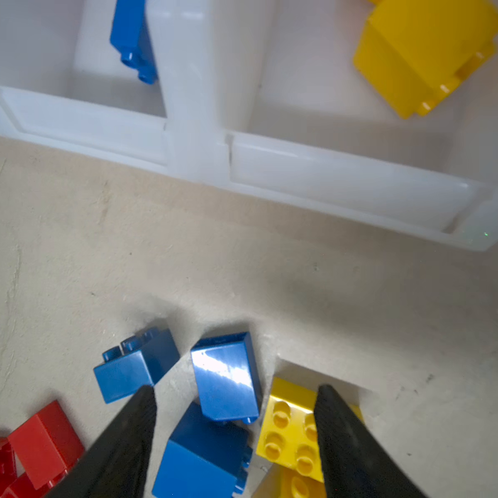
If you edit the photo so the blue brick at pixel x=139, y=362 and the yellow lego at pixel x=288, y=434 trade places, would the blue brick at pixel x=139, y=362 then be on the right or left of the yellow lego at pixel x=288, y=434?
Answer:
Right.
After releasing the yellow lego at pixel x=288, y=434, which way in the camera image should the wrist move to get to the blue brick at pixel x=139, y=362, left or right?
Answer:
Left.
